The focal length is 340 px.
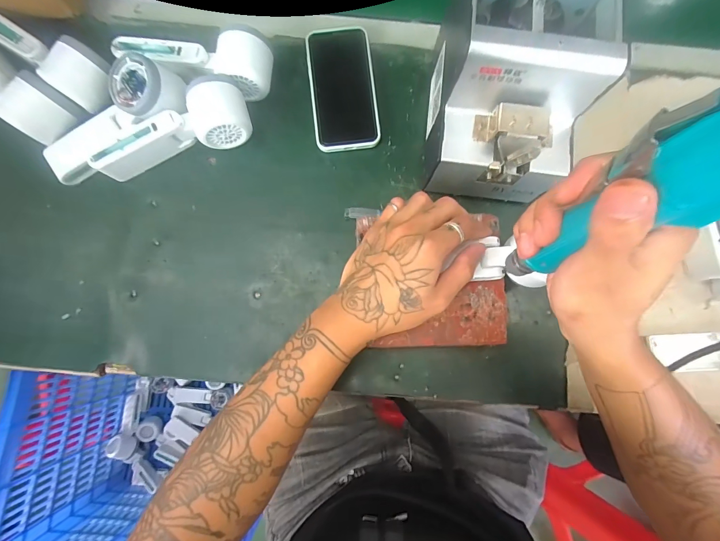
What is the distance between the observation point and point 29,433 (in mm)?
678

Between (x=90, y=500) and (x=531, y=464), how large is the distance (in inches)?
41.22

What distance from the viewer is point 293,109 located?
1.309ft

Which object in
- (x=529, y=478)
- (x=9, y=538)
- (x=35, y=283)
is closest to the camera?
(x=35, y=283)

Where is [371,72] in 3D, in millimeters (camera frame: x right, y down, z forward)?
(13, -231, 398)

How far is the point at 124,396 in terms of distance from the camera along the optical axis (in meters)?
0.974

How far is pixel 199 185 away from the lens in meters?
0.387

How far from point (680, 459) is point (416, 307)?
21.2 cm

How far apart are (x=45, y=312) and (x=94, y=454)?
0.770 meters

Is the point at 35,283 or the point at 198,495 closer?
the point at 198,495

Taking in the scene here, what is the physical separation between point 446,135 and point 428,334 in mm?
188

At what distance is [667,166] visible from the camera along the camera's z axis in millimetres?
146

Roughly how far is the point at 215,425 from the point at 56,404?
760mm

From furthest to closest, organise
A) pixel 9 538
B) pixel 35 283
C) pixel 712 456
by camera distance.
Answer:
pixel 9 538, pixel 35 283, pixel 712 456

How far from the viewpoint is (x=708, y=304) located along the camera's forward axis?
0.380m

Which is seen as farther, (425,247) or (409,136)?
(409,136)

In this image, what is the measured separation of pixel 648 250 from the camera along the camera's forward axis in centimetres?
18.8

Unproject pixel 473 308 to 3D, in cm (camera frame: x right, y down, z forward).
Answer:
(11.1, 3.8, 33.4)

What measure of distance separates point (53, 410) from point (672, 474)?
1045 mm

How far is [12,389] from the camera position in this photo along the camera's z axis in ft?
2.161

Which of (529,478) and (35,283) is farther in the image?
(529,478)

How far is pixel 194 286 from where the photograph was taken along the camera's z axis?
37.0 centimetres

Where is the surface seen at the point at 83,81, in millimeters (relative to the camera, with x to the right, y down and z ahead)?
(-300, -205, 369)
